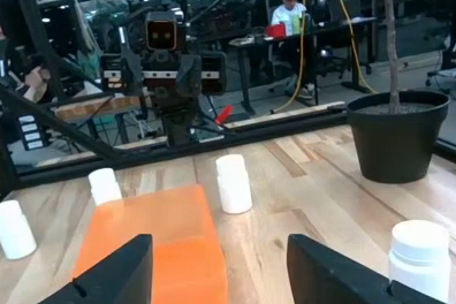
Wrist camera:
Q1. What's the along-axis gap between the gripper tips and the round cap located at (420, 237) in cm? Reply in plain English.
A1. Looks like 13.9 cm.

Q2. what's the side-to-side gap from the fingers to the round cap located at (420, 237)
Answer in cm. Reply in plain English.
A2. About 15.1 cm to the right.

